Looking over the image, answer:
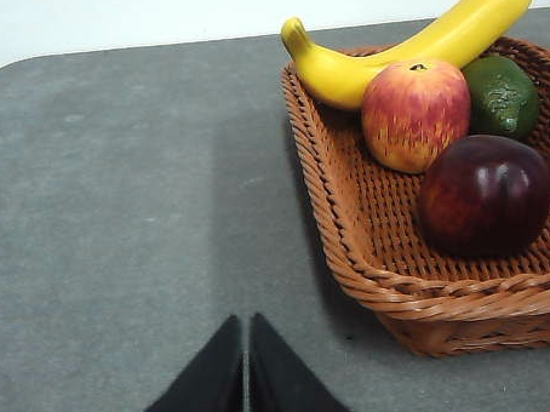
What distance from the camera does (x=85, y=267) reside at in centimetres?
33.1

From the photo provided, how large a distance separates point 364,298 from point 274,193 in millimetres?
184

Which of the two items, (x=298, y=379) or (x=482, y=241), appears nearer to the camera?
(x=298, y=379)

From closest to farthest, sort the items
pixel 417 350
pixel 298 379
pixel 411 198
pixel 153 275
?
pixel 298 379 < pixel 417 350 < pixel 153 275 < pixel 411 198

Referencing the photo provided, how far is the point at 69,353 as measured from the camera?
27.4 cm

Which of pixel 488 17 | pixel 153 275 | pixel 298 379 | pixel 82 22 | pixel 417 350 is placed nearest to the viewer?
pixel 298 379

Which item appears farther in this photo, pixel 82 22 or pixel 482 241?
pixel 82 22

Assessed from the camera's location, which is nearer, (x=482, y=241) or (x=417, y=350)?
(x=417, y=350)

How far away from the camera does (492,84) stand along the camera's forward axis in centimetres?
37.9

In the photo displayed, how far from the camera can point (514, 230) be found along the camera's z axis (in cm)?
28.4

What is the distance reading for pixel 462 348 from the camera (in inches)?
10.03

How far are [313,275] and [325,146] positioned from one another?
7.8 centimetres

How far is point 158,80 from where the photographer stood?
598mm

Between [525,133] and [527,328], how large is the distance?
0.581 ft

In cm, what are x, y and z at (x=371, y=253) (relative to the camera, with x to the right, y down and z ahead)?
(5.3, 2.6, 30.8)

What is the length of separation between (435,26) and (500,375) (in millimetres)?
264

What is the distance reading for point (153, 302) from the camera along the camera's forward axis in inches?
11.92

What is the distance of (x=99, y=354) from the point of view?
27.3cm

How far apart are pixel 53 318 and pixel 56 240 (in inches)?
2.95

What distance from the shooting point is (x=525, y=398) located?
0.244 metres

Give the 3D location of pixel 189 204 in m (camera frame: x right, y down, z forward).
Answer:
(-0.060, -0.001, 0.383)

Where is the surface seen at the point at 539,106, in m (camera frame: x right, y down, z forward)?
(0.178, -0.068, 0.382)

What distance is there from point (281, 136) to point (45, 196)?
7.67 inches
